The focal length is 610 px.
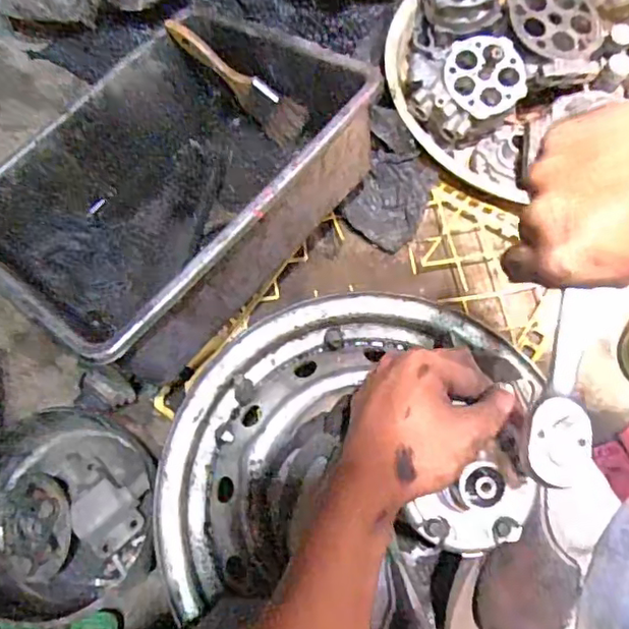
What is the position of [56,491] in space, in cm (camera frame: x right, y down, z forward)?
(-25.4, 17.4, 60.0)

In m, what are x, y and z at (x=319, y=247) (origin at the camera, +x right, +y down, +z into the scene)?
(0.006, -0.082, 0.747)

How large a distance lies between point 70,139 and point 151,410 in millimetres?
318

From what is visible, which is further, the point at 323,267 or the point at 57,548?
the point at 323,267

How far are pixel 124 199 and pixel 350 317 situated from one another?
1.043 feet

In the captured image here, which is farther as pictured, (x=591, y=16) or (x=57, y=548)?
(x=591, y=16)

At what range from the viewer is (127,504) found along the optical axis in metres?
0.593

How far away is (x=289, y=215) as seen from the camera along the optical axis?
1.975 feet

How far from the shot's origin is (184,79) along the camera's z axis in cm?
71.4

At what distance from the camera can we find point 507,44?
0.692 meters

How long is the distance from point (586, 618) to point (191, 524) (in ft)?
1.026

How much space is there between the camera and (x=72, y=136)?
68.8cm

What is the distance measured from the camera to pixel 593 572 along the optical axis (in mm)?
401

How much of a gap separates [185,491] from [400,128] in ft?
1.572

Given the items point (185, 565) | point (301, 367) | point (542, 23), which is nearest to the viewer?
point (185, 565)

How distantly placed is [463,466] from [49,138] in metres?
0.574

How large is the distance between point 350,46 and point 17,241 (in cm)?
47.0

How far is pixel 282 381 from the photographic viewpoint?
561 mm

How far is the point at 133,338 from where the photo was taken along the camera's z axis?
508 millimetres

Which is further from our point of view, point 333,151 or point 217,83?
point 217,83

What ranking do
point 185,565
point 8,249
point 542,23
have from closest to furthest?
point 185,565
point 8,249
point 542,23

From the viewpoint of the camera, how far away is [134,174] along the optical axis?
0.714m

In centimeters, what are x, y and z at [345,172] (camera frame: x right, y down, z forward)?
(3.3, -15.0, 64.4)
